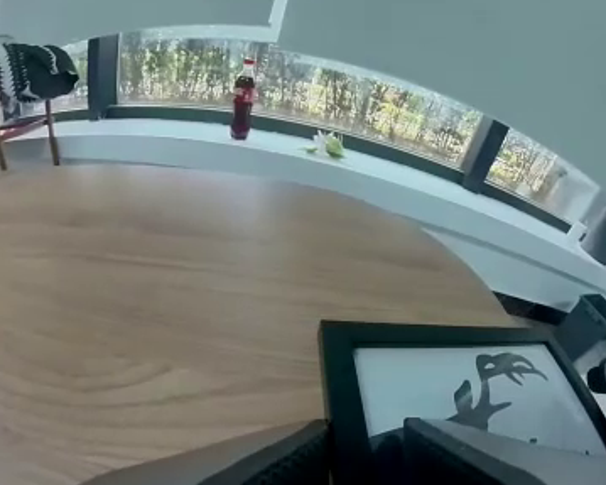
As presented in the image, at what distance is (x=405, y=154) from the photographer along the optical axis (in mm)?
998

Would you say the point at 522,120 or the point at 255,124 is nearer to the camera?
the point at 522,120

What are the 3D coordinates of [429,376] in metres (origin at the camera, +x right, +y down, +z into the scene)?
(0.064, 0.068, 0.109)

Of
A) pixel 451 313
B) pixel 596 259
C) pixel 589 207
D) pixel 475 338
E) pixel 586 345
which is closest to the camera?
pixel 475 338

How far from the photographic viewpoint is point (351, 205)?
0.33m

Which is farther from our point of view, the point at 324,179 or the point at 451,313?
the point at 324,179

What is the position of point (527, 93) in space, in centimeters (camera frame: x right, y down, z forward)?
(75.9, -59.7, 67.0)

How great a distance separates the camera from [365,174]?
2.504 ft

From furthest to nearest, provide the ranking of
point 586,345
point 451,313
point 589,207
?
point 589,207
point 586,345
point 451,313

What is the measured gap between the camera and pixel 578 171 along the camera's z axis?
0.73m

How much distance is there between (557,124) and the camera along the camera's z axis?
0.67m

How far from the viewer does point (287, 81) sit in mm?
1030

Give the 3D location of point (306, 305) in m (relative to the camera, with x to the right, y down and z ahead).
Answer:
(0.001, 0.037, 0.150)

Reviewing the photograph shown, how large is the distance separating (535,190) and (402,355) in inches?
55.09

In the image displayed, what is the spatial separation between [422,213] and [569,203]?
1.00 m

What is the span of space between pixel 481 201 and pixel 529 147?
1.444 ft

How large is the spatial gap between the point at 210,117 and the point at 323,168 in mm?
630

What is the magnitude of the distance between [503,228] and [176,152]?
1142 millimetres

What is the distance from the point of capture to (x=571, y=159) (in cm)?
70.2

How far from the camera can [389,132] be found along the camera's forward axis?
103.6cm

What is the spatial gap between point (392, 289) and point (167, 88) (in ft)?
4.67

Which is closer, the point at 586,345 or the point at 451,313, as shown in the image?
the point at 451,313

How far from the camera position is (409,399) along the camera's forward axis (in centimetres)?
10.0
